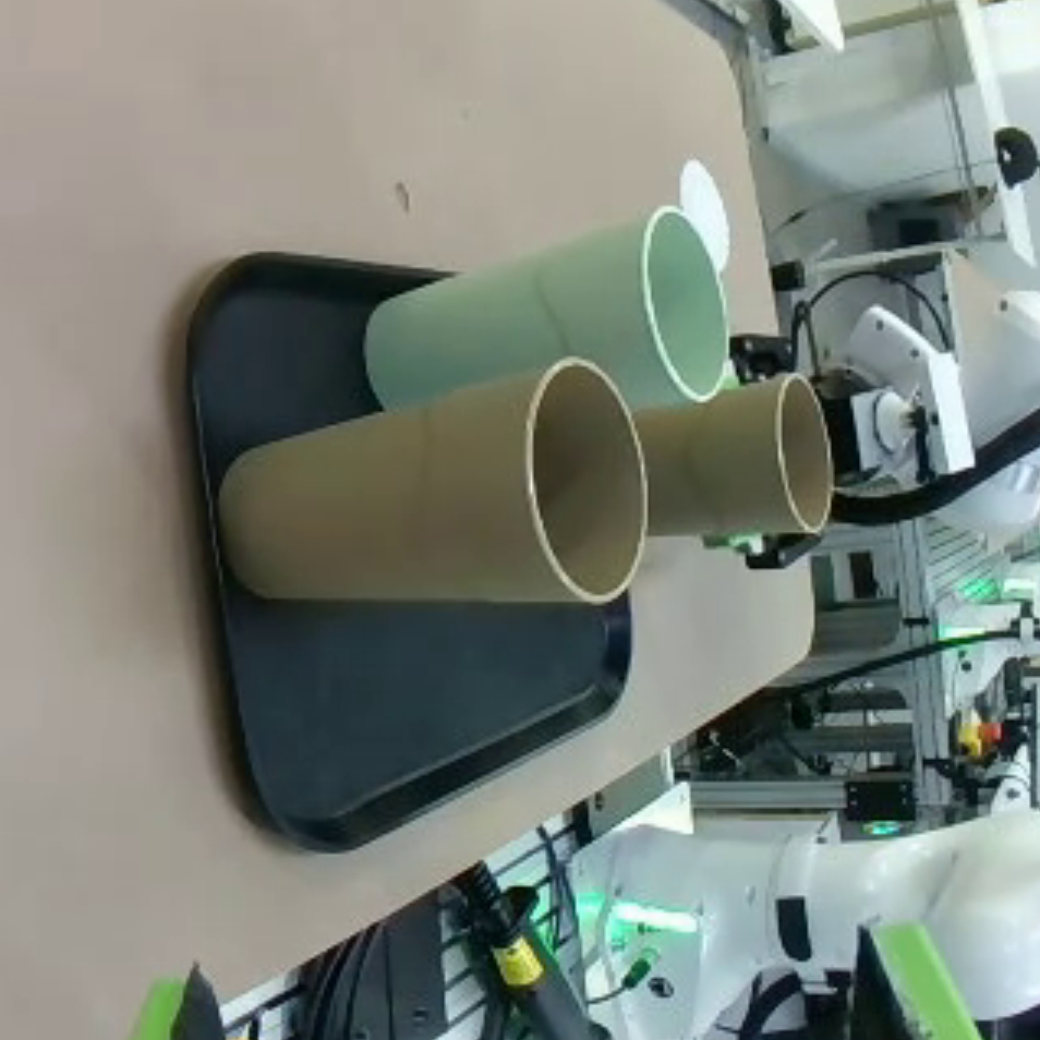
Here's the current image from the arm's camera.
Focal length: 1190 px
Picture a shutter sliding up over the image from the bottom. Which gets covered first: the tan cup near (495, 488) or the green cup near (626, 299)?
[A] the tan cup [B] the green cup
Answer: A
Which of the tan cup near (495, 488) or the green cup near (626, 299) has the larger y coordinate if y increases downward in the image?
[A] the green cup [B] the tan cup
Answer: B
